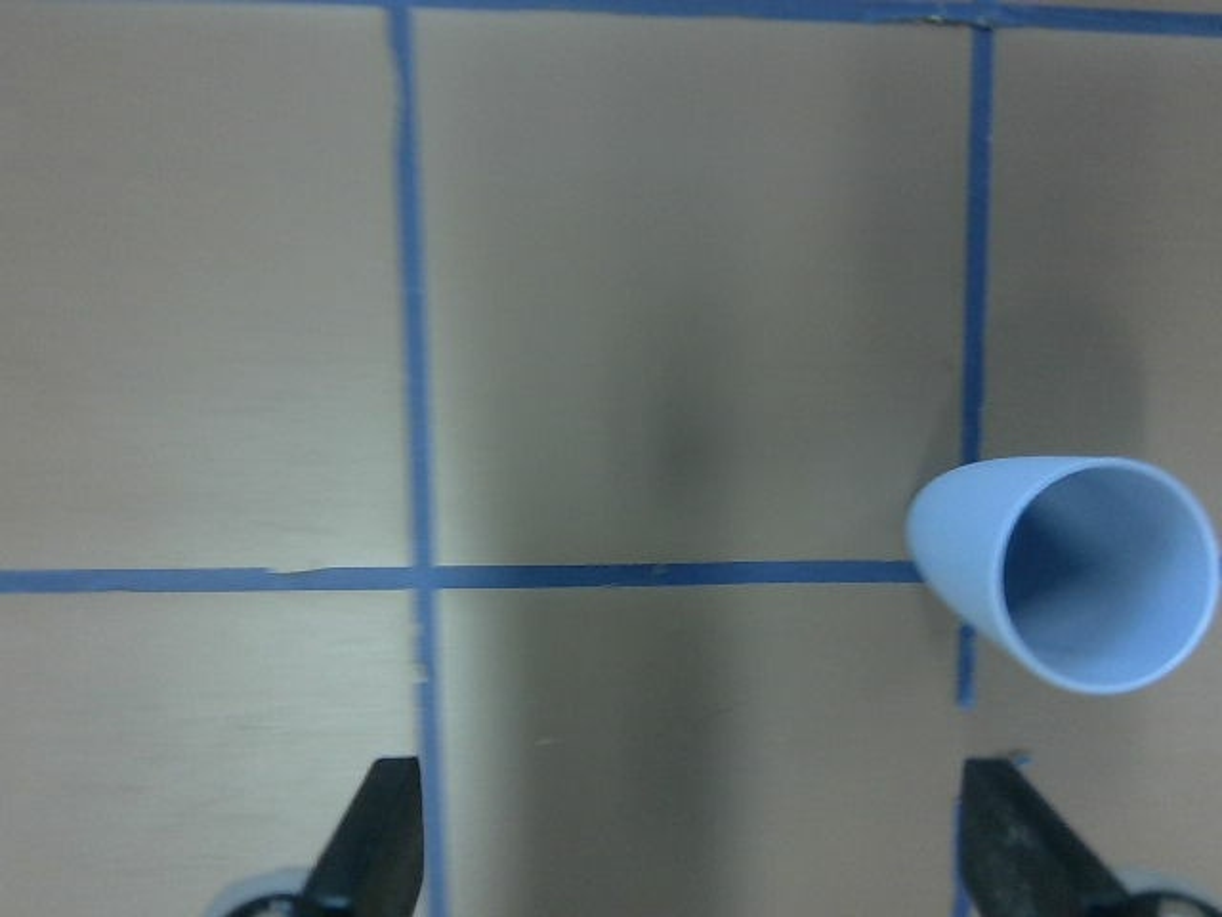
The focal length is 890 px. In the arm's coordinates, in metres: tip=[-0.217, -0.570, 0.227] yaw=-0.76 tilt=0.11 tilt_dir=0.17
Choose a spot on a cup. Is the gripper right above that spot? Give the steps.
Cup: at (1131, 581)
Going straight down, the gripper lands at: (616, 579)
Gap right in the picture ≈ 0.195 m
Gap up in the picture ≈ 0.002 m
Picture right, in the arm's axes = (cos(yaw), sin(yaw)) = (cos(-0.76), sin(-0.76)) = (0.725, -0.689)
Picture up, in the arm's axes = (-sin(yaw), cos(yaw)) = (0.689, 0.725)
Move = gap right · picture right + gap up · picture up = 0.195 · (0.725, -0.689) + 0.002 · (0.689, 0.725) = (0.143, -0.133) m
Target = tip + move = (-0.217, -0.570) + (0.143, -0.133) = (-0.074, -0.703) m
Distance to move = √(0.143² + (-0.133)²) = 0.195 m
Lined up (within 0.02 m)? 0.195 ≥ 0.02, so no
